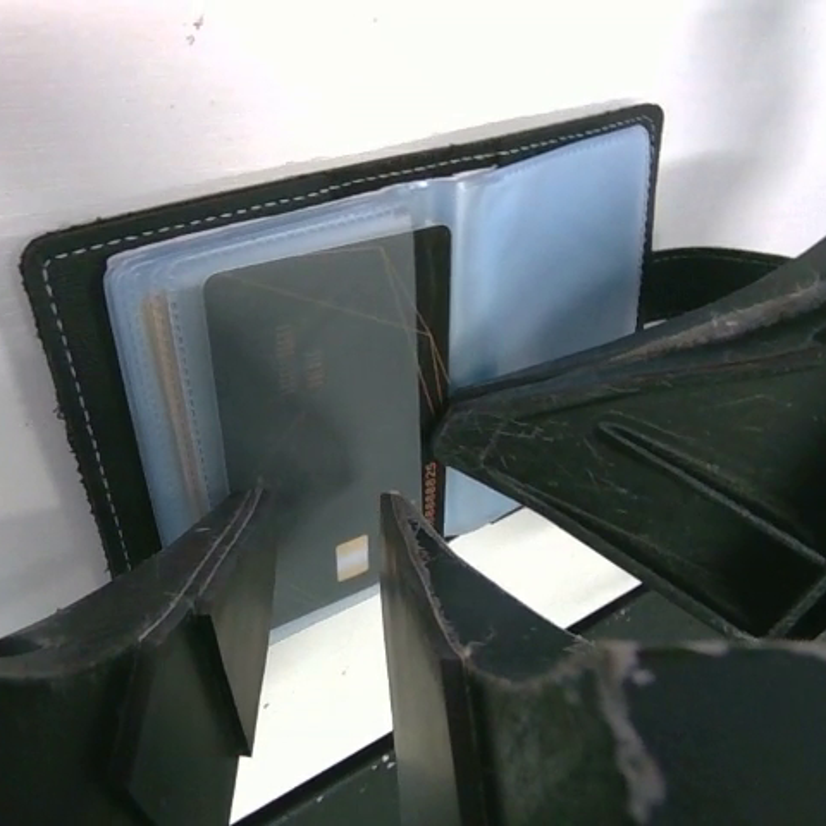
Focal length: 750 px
Q: Tell me the along-axis distance from the gripper's tips to the black credit card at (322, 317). Tell me briefly.
A: Approximately 0.026 m.
